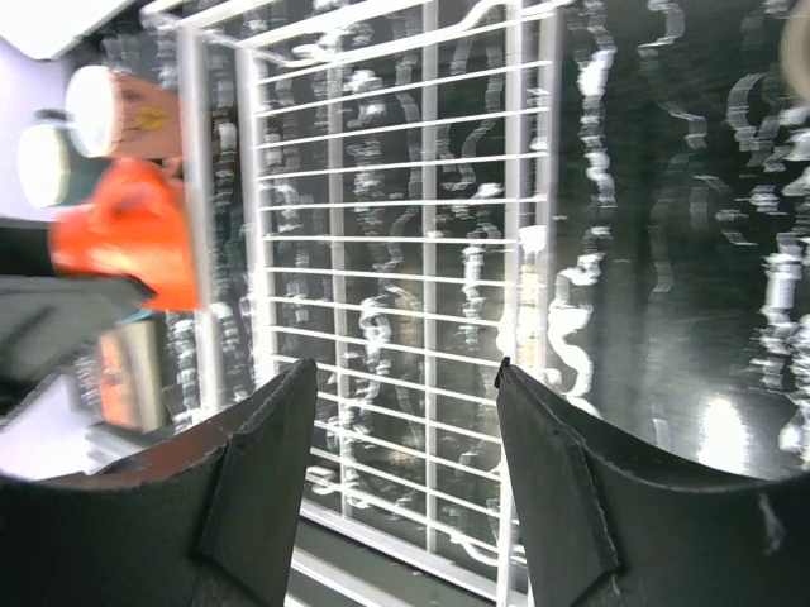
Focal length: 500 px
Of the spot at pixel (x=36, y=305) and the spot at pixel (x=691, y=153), the spot at pixel (x=691, y=153) is lower.
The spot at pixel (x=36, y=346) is 25.4 cm above the table.
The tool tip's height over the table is 21.9 cm.
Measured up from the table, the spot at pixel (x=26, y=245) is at 23.8 cm.
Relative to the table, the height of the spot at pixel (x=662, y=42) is 0.0 cm.
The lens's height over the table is 33.8 cm.
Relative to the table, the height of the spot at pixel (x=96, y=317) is 23.6 cm.
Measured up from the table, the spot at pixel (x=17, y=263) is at 24.1 cm.
